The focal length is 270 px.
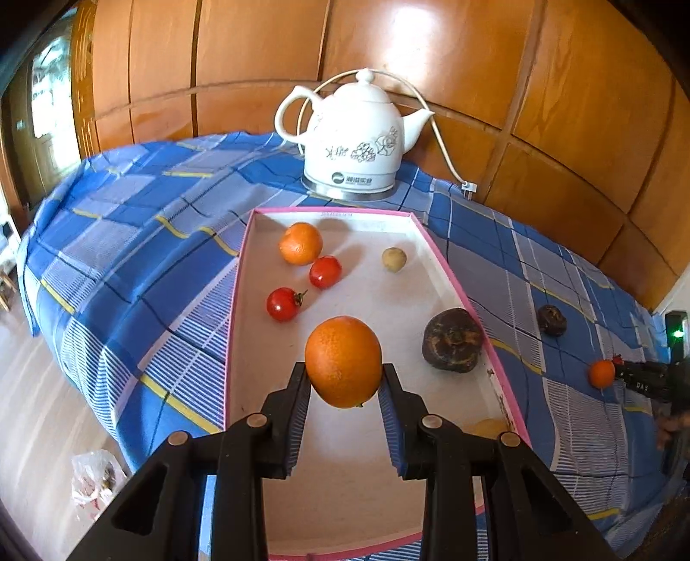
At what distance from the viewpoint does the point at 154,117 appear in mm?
538

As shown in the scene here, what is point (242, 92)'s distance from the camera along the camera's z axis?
46.1 centimetres

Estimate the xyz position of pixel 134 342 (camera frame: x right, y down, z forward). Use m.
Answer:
(-0.164, 0.033, 0.160)

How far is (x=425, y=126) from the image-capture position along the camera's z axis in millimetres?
422

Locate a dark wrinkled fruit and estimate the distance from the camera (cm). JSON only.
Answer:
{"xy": [453, 340], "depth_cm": 18.6}

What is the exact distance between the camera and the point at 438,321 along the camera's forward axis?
0.642 feet

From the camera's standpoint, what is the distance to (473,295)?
266 mm

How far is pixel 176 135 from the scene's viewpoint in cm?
58.1

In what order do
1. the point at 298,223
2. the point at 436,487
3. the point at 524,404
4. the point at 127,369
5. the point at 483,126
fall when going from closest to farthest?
the point at 436,487
the point at 127,369
the point at 524,404
the point at 298,223
the point at 483,126

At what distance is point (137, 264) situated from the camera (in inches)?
8.77

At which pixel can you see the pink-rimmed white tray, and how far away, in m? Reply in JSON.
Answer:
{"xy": [337, 210], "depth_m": 0.288}

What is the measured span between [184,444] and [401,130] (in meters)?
0.410

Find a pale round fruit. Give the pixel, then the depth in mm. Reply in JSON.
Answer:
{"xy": [393, 259], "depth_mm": 257}

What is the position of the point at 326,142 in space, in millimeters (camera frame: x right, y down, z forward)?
(-22, -216, 315)

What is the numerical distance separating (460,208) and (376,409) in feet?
1.267

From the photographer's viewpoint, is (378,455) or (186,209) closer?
(378,455)

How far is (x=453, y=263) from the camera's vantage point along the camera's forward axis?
296 mm

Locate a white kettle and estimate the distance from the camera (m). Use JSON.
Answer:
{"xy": [356, 136], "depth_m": 0.301}

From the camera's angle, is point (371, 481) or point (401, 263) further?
point (401, 263)

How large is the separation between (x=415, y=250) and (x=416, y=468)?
0.263 metres

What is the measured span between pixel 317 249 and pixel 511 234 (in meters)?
0.376

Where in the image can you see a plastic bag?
[95, 479]
